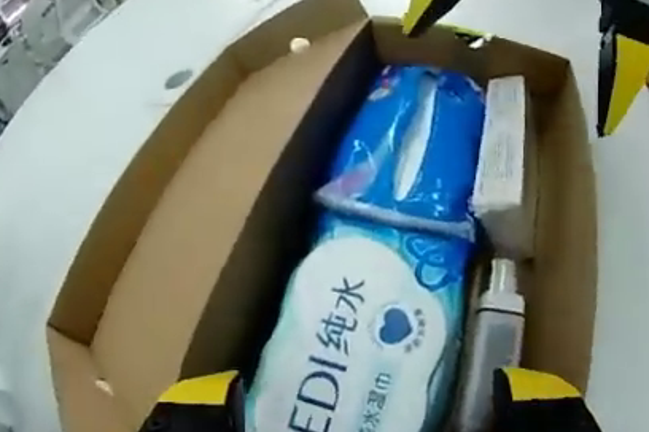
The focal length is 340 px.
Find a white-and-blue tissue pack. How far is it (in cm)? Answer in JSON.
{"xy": [352, 391], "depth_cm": 13.0}
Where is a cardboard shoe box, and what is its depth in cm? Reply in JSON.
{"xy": [199, 234], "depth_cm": 15.9}
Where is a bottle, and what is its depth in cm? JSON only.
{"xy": [497, 332], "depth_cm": 16.6}
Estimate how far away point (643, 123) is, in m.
0.277
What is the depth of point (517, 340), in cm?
16.3
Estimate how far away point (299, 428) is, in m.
0.125
